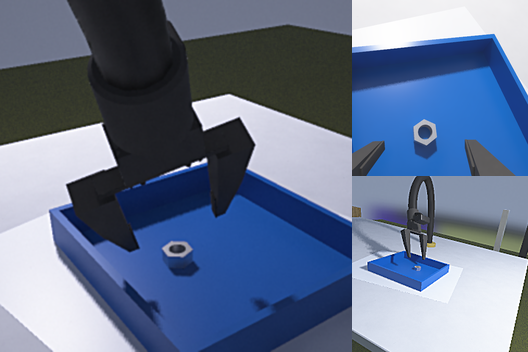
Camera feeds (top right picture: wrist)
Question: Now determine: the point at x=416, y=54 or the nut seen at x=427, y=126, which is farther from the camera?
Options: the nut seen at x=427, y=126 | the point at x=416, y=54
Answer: the point at x=416, y=54

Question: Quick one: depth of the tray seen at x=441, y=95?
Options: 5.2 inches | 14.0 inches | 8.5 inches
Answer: 8.5 inches

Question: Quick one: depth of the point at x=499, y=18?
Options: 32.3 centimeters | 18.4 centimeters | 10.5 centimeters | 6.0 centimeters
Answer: 32.3 centimeters

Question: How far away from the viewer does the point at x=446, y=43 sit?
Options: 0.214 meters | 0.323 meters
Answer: 0.214 meters

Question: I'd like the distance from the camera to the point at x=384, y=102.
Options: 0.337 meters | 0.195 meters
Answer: 0.195 meters

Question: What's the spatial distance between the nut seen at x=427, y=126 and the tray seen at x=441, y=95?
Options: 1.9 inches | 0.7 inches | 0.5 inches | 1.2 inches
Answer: 1.9 inches

